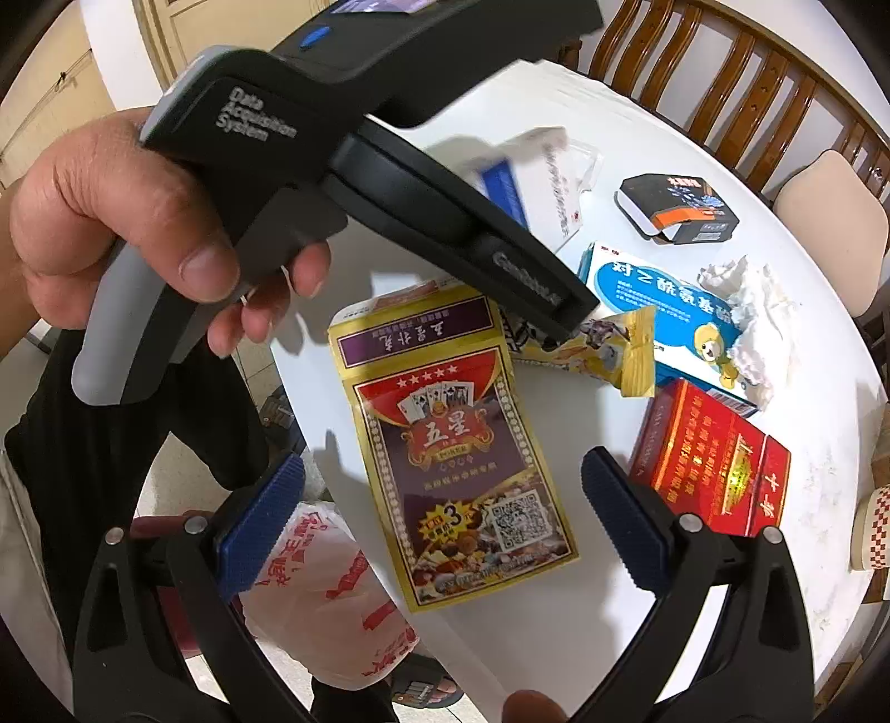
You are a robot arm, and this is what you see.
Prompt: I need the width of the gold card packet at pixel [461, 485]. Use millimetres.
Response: 57 mm

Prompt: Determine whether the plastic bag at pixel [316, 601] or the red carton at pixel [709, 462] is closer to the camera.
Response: the red carton

